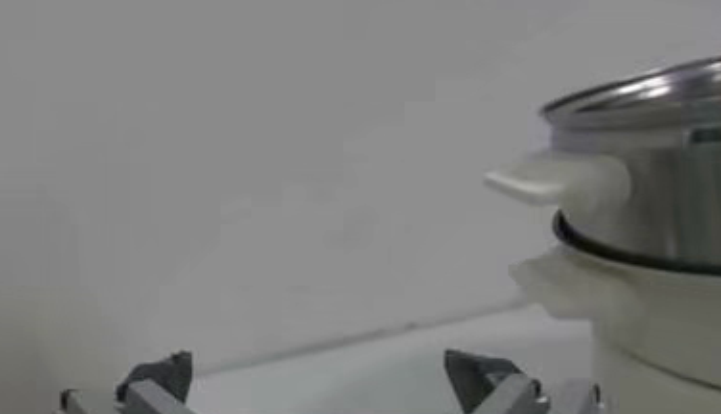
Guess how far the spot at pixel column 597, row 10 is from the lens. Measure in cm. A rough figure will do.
approx. 65 cm
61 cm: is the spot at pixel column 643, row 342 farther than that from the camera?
no
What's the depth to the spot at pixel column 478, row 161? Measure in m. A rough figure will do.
approx. 0.66 m
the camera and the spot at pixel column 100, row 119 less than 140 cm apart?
yes
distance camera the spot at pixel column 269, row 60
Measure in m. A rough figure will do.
approx. 0.63 m
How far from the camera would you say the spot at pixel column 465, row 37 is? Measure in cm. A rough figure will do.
approx. 64 cm
